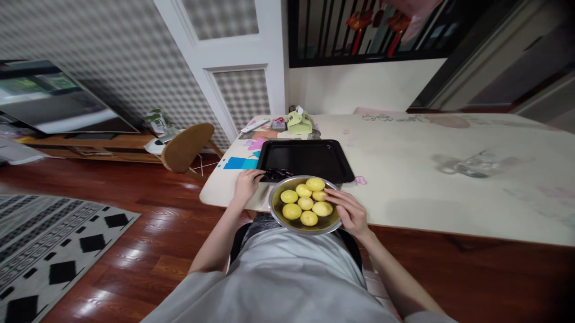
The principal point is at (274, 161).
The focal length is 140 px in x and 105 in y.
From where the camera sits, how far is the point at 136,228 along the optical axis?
114.7 cm

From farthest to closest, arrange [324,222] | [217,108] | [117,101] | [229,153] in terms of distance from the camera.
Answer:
[117,101] → [217,108] → [229,153] → [324,222]

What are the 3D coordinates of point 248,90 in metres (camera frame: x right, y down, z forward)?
(-0.191, -0.680, 1.024)

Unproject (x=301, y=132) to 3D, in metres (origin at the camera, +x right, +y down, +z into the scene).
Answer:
(0.133, -0.191, 0.722)

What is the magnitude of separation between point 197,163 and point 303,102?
5.001ft

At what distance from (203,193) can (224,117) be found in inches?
41.13

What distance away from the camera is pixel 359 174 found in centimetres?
49.3

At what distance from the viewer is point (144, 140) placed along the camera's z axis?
148.0cm

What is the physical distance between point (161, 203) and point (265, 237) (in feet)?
4.958

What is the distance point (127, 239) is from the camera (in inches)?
42.54

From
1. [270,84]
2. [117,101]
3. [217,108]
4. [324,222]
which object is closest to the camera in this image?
[324,222]

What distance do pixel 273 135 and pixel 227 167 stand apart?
0.329 m

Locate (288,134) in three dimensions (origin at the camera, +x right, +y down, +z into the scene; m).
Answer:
(0.070, -0.179, 0.731)

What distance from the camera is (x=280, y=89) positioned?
94.3cm

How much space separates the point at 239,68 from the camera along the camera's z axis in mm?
882

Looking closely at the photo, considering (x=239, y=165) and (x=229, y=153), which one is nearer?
(x=239, y=165)

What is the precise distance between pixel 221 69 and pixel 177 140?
71.2 centimetres

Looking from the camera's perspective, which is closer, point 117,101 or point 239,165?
point 239,165

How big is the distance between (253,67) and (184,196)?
163.5 cm

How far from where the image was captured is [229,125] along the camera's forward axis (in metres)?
1.322

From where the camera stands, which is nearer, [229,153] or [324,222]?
[324,222]

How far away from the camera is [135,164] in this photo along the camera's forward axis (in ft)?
5.150

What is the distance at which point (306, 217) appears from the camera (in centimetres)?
35.2
